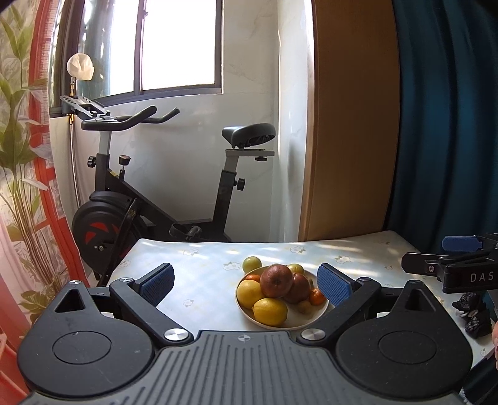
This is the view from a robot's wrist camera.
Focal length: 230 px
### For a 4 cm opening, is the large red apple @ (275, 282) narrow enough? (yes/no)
no

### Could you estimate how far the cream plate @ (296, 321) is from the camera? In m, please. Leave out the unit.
0.407

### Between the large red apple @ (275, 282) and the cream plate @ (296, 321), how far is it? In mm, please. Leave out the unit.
100

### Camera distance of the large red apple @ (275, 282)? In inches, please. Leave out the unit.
15.5

